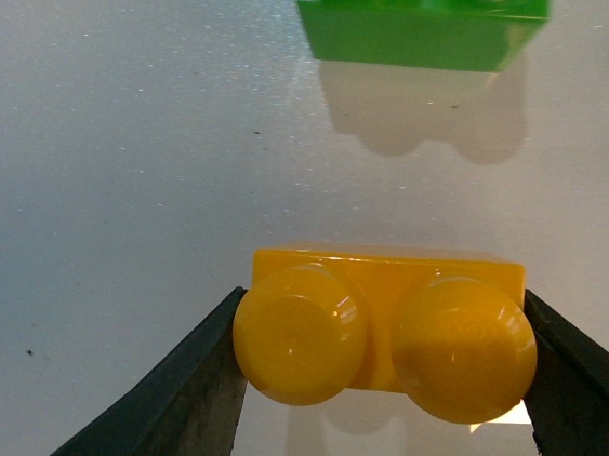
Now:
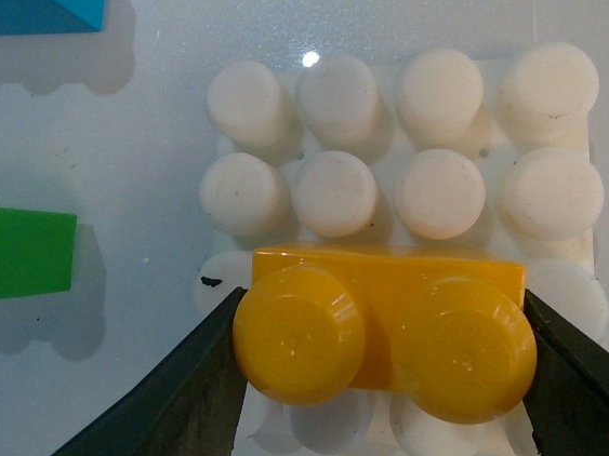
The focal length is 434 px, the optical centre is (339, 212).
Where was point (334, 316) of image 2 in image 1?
moved
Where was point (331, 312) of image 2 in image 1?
moved
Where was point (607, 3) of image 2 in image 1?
out of view
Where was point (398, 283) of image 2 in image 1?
moved
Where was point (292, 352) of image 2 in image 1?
moved
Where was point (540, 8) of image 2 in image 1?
out of view
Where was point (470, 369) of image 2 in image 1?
moved
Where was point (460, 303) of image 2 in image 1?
moved
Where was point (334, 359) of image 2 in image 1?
moved
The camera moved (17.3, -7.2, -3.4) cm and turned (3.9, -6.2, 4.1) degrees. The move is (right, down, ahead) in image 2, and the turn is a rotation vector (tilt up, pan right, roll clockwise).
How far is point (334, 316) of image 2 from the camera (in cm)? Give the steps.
Match in image 1: it moved, so can't triangulate
Depth by eye: about 7.9 cm
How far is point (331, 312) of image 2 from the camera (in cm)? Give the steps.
Match in image 1: it moved, so can't triangulate
Depth by eye: about 7.9 cm
